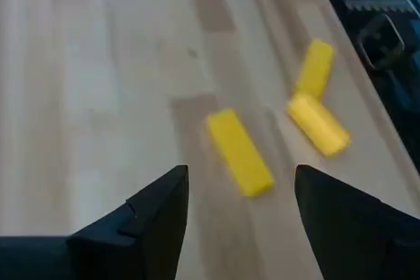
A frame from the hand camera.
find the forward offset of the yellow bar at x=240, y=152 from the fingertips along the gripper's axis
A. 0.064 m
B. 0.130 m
B
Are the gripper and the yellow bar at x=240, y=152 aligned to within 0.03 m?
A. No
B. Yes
A
